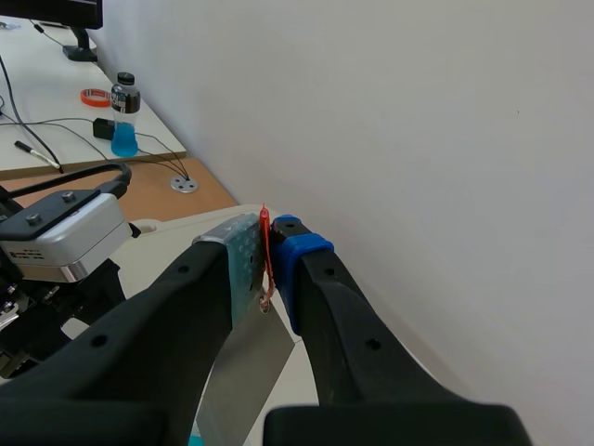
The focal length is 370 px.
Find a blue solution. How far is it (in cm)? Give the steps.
Position in the image: (124, 146)
Edge pixels: (112, 139), (135, 139)
Size in pixels = 135 - 112 = 23 px
Actual size ~ 5.9 cm
Distance from the camera = focal length * actual size / size in pixels = 370 * 5.9 / 23 = 94.9 cm
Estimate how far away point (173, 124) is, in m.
1.17
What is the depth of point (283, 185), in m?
0.85
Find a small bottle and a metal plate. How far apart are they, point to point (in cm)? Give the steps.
Small bottle: pixel (124, 93), depth ~ 88.0 cm
Metal plate: pixel (187, 186), depth ~ 99.4 cm
Difference in the image plane ~ 24.7 cm
Depth difference = 99.4 - 88.0 = 11.4 cm
Straight-line distance = sqrt(difference in the image plane**2 + depth difference**2) = sqrt(24.7**2 + 11.4**2) = 27.2 cm
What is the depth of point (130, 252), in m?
0.51
